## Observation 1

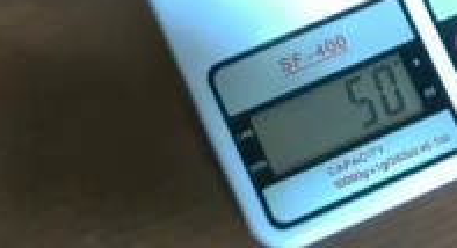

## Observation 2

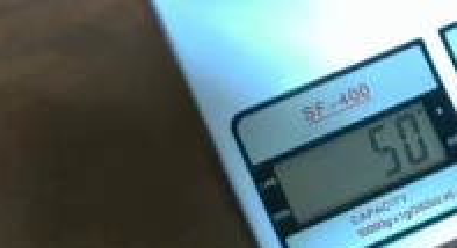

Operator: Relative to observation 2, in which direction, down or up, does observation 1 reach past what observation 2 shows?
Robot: down
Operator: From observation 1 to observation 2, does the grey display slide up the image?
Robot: no
